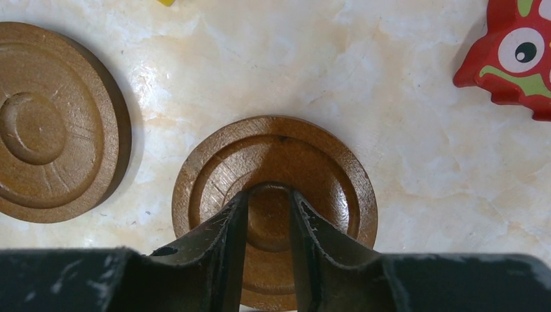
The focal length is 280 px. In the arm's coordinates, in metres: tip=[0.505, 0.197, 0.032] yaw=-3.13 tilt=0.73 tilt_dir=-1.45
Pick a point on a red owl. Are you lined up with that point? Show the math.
Red owl: pixel (505, 66)
Where the gripper would land if lowered straight down: (268, 195)
Gap right in the picture: about 0.102 m
Gap up in the picture: about 0.063 m
Picture right, in the arm's axes = (cos(yaw), sin(yaw)) = (cos(-3.13), sin(-3.13)) = (-1.000, -0.012)
Picture up, in the arm's axes = (-sin(yaw), cos(yaw)) = (0.012, -1.000)
Move = gap right * picture right + gap up * picture up = 0.102 * (-1.000, -0.012) + 0.063 * (0.012, -1.000) = (-0.101, -0.064) m
Goal = tip + move = (0.505, 0.197) + (-0.101, -0.064) = (0.404, 0.133) m
Length of the move = sqrt((-0.101)^2 + (-0.064)^2) = 0.120 m
Lined up (within 0.02 m)? 0.120 >= 0.02, so no
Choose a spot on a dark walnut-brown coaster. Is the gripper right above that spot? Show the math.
Dark walnut-brown coaster: pixel (65, 134)
Where the gripper would land if lowered straight down: (268, 195)
Gap right in the picture: about -0.115 m
Gap up in the picture: about 0.030 m
Picture right, in the arm's axes = (cos(yaw), sin(yaw)) = (cos(-3.13), sin(-3.13)) = (-1.000, -0.012)
Picture up, in the arm's axes = (-sin(yaw), cos(yaw)) = (0.012, -1.000)
Move = gap right * picture right + gap up * picture up = -0.115 * (-1.000, -0.012) + 0.030 * (0.012, -1.000) = (0.115, -0.029) m
Goal = tip + move = (0.505, 0.197) + (0.115, -0.029) = (0.620, 0.168) m
Length of the move = sqrt(0.115^2 + (-0.029)^2) = 0.119 m
Lined up (within 0.02 m)? 0.119 >= 0.02, so no
